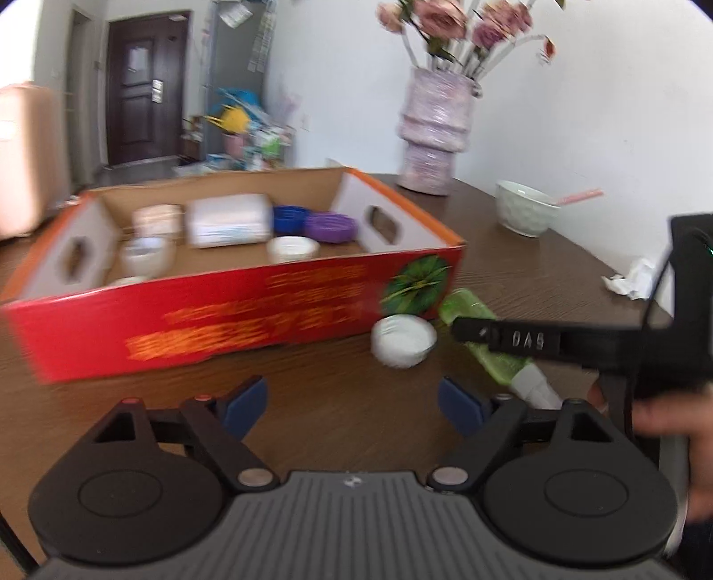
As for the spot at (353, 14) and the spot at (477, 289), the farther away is the spot at (353, 14).
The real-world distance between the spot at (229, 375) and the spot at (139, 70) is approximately 4.8 m.
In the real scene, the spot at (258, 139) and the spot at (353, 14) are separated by 1.0 m, point to point.
